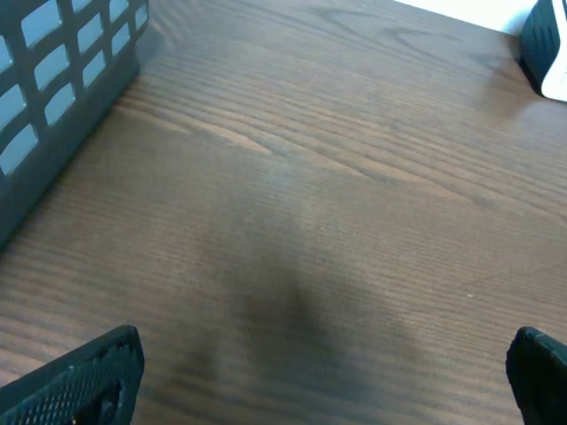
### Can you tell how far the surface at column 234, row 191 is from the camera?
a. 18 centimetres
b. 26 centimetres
b.

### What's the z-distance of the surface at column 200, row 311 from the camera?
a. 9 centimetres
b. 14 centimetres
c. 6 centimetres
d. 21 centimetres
d.

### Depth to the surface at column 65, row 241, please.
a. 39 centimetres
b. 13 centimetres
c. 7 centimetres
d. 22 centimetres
d.

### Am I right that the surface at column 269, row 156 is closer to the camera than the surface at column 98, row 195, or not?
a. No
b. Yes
a.

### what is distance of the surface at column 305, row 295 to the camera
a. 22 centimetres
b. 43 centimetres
a.

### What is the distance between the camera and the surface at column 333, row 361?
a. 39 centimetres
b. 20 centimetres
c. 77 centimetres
b.

